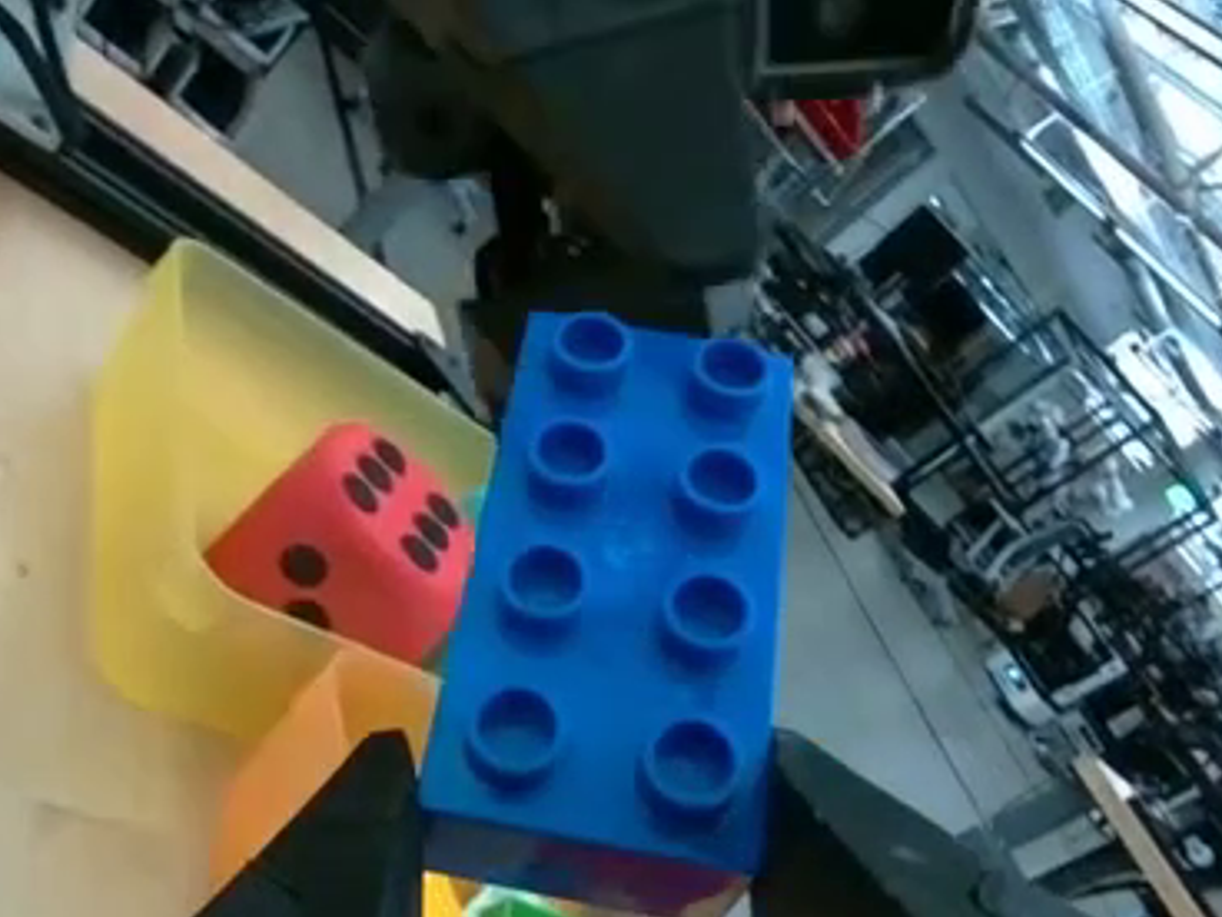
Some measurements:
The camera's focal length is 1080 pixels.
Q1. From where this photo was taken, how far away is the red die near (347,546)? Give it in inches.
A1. 14.0

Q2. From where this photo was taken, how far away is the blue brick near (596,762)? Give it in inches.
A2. 3.9

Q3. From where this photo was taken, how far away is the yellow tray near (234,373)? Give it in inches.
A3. 18.0

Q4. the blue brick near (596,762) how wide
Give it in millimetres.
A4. 31

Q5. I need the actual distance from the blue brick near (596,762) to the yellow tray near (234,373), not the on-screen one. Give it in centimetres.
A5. 39.2

